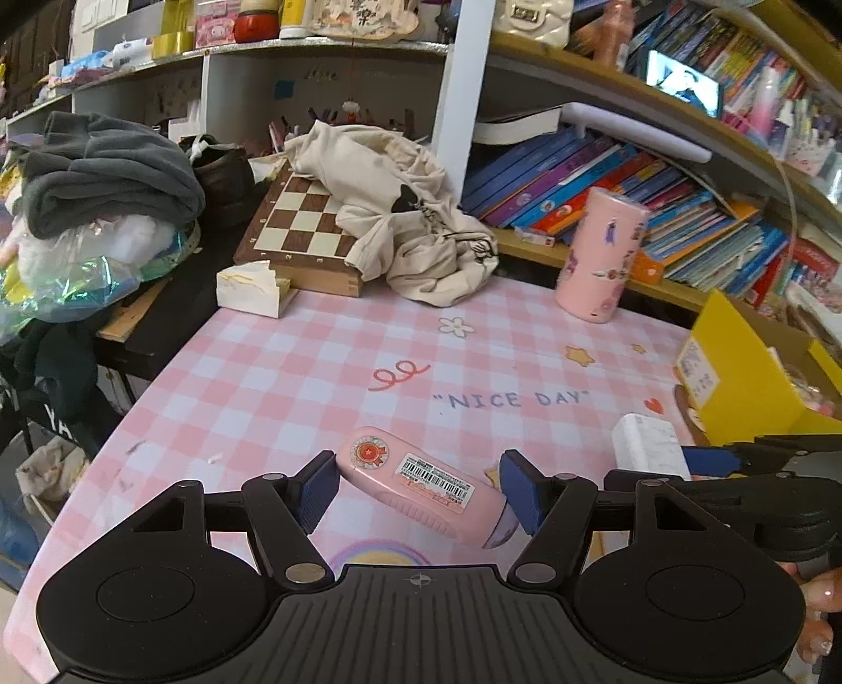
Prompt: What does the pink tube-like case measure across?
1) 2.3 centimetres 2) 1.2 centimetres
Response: 1

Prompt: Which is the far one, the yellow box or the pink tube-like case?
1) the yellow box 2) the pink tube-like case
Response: 1

